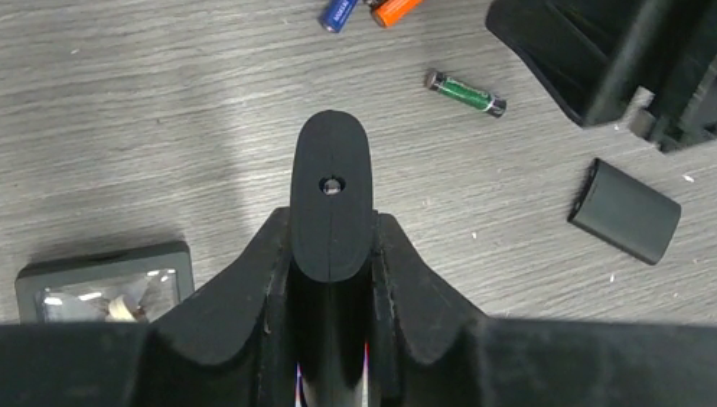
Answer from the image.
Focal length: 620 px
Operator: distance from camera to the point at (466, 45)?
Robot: 31.4 centimeters
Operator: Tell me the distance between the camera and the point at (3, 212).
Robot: 25.8 centimeters
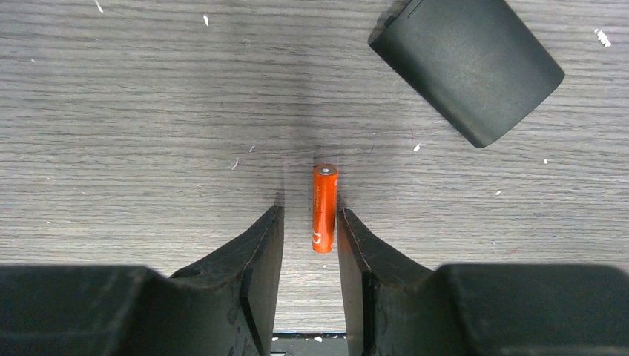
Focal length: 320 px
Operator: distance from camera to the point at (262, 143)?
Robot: 13.3 centimeters
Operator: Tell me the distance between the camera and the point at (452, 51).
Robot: 11.4 centimeters
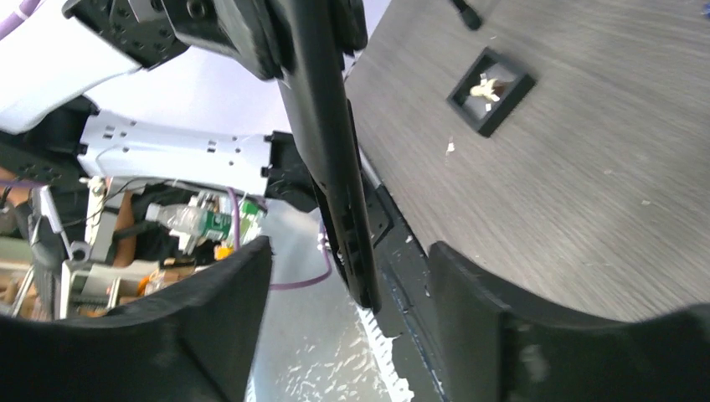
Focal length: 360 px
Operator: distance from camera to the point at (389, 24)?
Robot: 58.1 centimeters
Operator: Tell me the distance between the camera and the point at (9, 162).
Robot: 34.2 centimeters
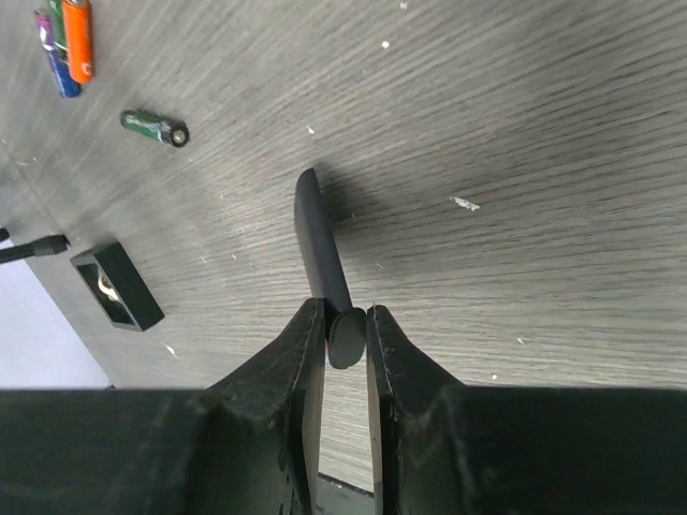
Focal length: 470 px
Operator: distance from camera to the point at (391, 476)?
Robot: 6.0 centimeters
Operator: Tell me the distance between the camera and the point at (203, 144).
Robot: 21.3 centimeters
